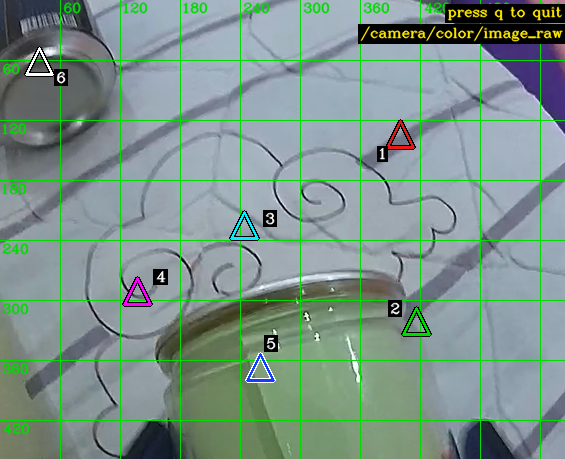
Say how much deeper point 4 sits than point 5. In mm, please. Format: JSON {"estimate_mm": 70}
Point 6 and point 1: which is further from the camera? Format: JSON {"estimate": "point 1"}
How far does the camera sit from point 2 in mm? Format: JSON {"estimate_mm": 151}
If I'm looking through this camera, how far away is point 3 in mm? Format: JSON {"estimate_mm": 169}
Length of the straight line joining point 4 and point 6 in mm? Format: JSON {"estimate_mm": 102}
